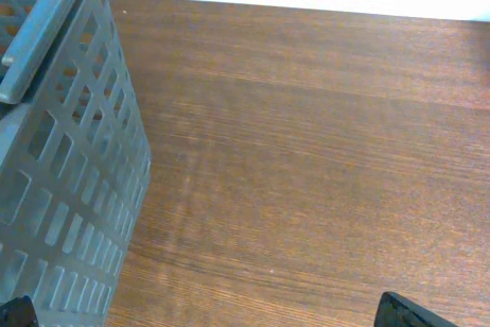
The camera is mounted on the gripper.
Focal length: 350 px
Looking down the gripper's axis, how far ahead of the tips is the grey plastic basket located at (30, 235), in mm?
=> 87 mm
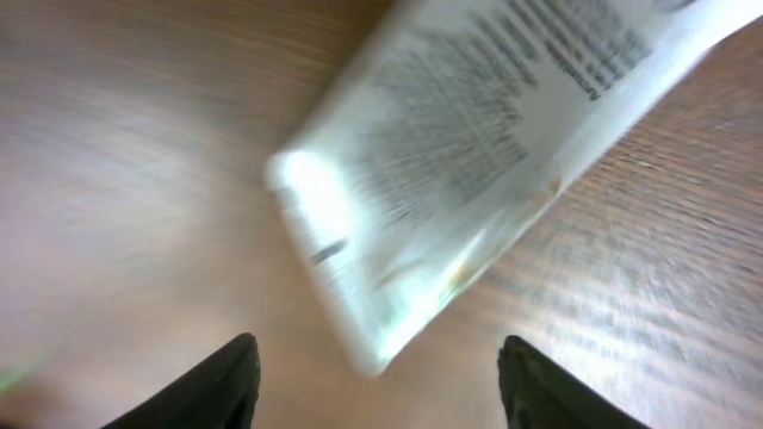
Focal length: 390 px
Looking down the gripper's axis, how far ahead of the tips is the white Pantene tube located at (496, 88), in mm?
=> 36 mm
